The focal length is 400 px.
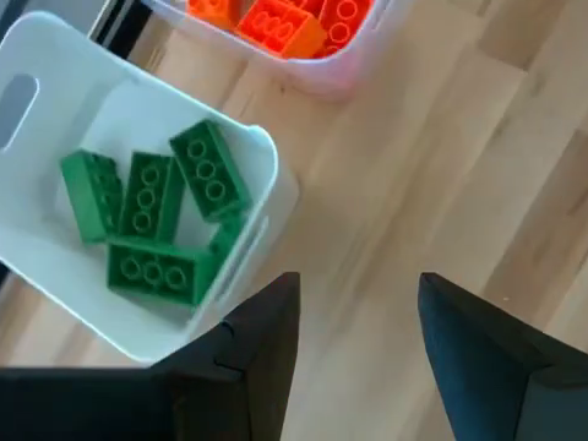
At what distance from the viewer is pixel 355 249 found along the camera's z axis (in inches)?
10.56

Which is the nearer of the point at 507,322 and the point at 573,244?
the point at 507,322

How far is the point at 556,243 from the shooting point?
0.234 m

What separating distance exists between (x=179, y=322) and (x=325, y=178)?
0.139 meters

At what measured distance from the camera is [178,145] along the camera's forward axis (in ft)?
0.938

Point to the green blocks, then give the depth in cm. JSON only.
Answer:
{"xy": [156, 214], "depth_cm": 28.7}

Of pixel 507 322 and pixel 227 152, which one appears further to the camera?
pixel 227 152

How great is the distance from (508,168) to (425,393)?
156 millimetres

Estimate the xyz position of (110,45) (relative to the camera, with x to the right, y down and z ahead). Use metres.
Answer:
(-0.143, -0.137, 0.325)

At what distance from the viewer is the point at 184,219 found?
0.300 meters

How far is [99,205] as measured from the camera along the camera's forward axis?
0.965 feet

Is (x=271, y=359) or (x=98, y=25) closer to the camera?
(x=271, y=359)

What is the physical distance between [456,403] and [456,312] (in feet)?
0.064

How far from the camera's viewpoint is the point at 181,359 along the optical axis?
63 millimetres

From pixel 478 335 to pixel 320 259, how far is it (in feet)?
0.672

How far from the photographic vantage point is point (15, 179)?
0.304 meters

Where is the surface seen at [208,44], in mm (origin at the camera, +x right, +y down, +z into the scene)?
(-64, -135, 312)

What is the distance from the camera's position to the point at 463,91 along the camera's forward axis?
0.844 feet
